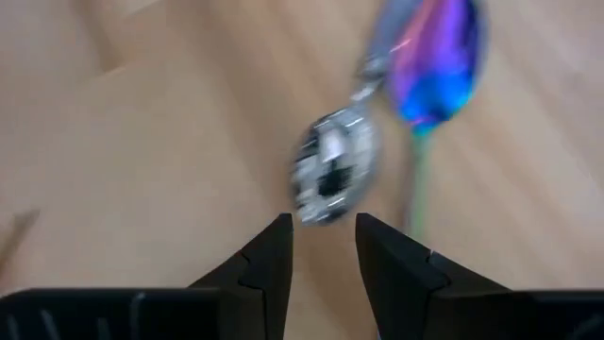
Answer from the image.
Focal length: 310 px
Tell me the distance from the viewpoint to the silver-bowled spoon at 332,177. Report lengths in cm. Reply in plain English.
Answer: The silver-bowled spoon at 332,177 sits 14.0 centimeters from the camera.
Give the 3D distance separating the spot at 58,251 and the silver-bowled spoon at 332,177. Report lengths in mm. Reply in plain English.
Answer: The vector from the spot at 58,251 to the silver-bowled spoon at 332,177 has a length of 126 millimeters.
